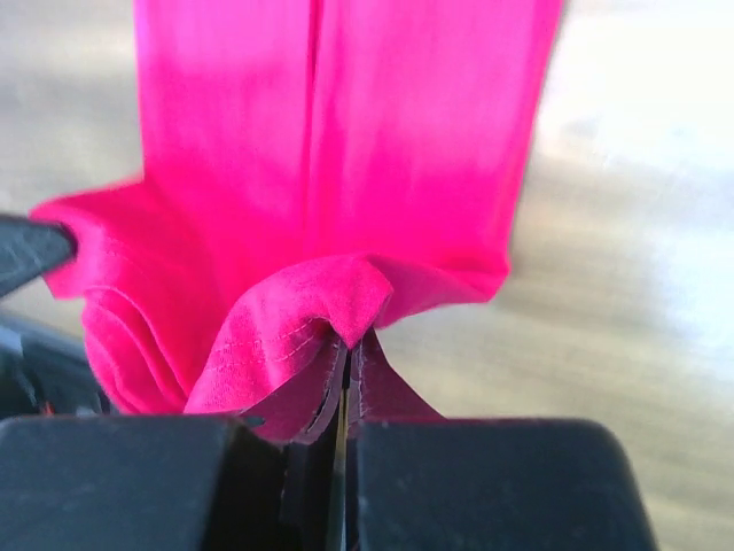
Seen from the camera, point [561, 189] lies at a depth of 18.3 cm.
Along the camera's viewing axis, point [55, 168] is 30.4 cm out.
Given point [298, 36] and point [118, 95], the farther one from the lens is point [118, 95].
